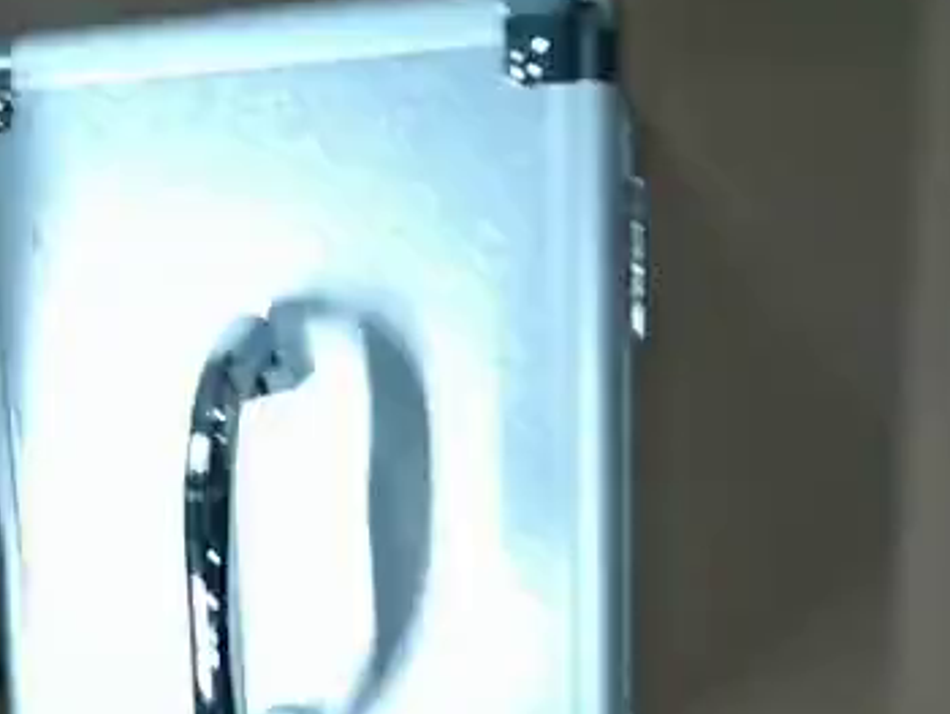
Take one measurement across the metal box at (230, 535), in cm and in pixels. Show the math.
True size ≈ 15.2 cm
Edges: (0, 560), (626, 494)
Apparent size = sqrt((626 - 0)^2 + (560 - 494)^2) = 629 px
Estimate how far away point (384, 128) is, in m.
0.219
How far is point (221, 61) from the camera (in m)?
0.225
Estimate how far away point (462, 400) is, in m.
0.228
